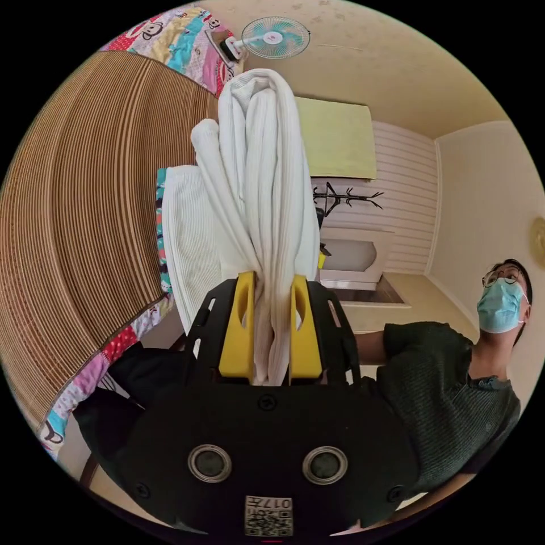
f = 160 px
Which is closer: the spot at pixel column 261, row 395, the spot at pixel column 308, row 343?
the spot at pixel column 261, row 395
From where this photo was taken, how far away is the spot at pixel column 308, row 355?
approximately 3 in
Can you tell how far the spot at pixel column 336, row 403 is from the camera?
approximately 2 in
